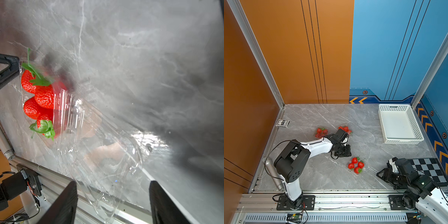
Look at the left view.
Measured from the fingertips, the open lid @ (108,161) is 7 cm away.
